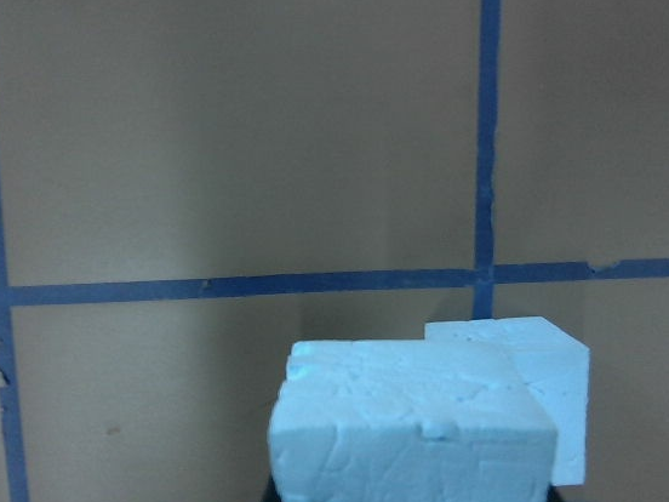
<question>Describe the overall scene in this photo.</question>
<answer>A pale, light-blue block is seen close up at the bottom of the view, with another pale piece behind it to the right. Below them is a plain greyish surface divided by dark blue lines that cross each other. The surface has a few small marks and the lighting is rather dim.</answer>
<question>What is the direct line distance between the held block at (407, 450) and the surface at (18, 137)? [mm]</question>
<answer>249 mm</answer>
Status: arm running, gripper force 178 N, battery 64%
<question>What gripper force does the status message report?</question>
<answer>178 N</answer>
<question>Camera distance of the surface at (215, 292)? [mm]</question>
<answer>283 mm</answer>
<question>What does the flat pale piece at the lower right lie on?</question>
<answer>The grey surface with blue lines</answer>
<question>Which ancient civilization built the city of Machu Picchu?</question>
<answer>Machu Picchu was built by the Inca civilization.</answer>
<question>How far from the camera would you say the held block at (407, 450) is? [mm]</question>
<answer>115 mm</answer>
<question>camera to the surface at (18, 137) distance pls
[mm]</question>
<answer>275 mm</answer>
